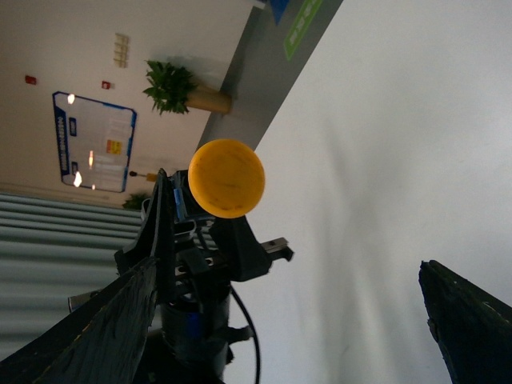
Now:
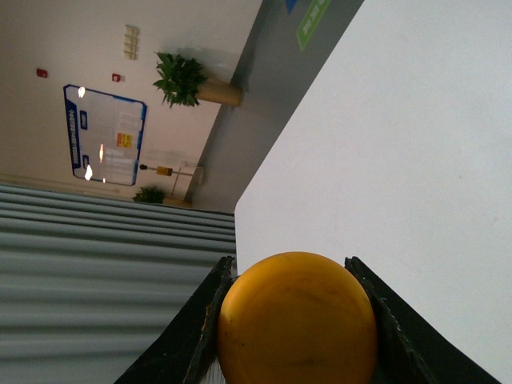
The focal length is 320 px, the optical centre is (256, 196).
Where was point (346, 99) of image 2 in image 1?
[313, 112]
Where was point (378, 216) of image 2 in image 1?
[337, 218]
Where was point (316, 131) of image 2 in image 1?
[288, 140]
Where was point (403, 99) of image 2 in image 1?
[358, 113]
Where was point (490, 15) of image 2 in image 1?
[421, 44]
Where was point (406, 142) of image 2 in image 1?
[359, 151]
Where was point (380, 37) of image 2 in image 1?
[340, 56]
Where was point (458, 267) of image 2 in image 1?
[397, 261]
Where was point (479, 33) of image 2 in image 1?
[413, 58]
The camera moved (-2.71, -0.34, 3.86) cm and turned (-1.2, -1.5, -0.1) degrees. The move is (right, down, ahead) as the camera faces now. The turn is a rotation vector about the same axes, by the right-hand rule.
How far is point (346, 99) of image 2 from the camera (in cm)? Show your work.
In image 1: (313, 112)
Lens distortion: small
Corrected for the turn = (313, 112) rotated by (1.2, 1.5, 0.1) degrees = (322, 104)
Shift in x = 322 - 346 = -24 px
Pixels from centre = 322 - 256 = 66 px
Depth = (focal length · move right - pixels from centre · move ahead) / shift = (320 · (-2.71) - 66 · 3.86) / (-24) = (-867.2 - 254.76) / (-24) = -1121.96 / (-24) = 46.7 cm
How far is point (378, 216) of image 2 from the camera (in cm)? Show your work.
In image 1: (337, 218)
Lens distortion: small
Corrected for the turn = (337, 218) rotated by (1.2, 1.5, 0.1) degrees = (346, 212)
Shift in x = 346 - 378 = -32 px
Pixels from centre = 346 - 256 = 90 px
Depth = (focal length · move right - pixels from centre · move ahead) / shift = (320 · (-2.71) - 90 · 3.86) / (-32) = (-867.2 - 347.4) / (-32) = -1214.6 / (-32) = 38.0 cm
